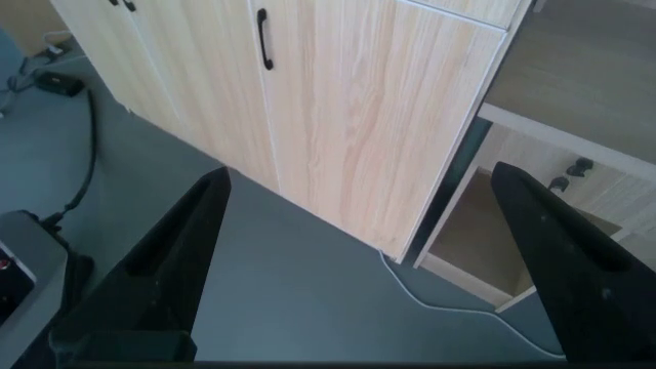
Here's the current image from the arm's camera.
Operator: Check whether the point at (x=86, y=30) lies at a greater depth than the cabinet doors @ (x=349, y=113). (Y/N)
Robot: Y
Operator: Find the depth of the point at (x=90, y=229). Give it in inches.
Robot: I'd estimate 47.1 in.
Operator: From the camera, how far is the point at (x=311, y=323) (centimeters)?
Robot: The depth is 100.8 cm.
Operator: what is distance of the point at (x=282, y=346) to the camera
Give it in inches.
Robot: Depth: 38.2 in.
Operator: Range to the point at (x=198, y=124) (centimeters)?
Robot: 109.6 cm.
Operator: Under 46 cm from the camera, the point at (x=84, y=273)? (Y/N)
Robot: N
